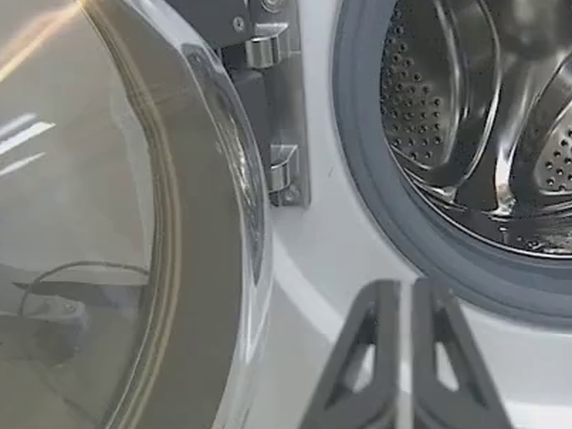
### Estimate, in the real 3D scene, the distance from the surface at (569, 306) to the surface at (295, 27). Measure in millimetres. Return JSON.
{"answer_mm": 261}

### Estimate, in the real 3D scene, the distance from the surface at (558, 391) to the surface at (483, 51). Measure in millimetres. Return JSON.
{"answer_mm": 420}

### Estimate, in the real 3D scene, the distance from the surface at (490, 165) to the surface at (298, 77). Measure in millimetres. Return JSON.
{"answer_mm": 450}

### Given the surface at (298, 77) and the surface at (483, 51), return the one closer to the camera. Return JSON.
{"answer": "surface at (298, 77)"}

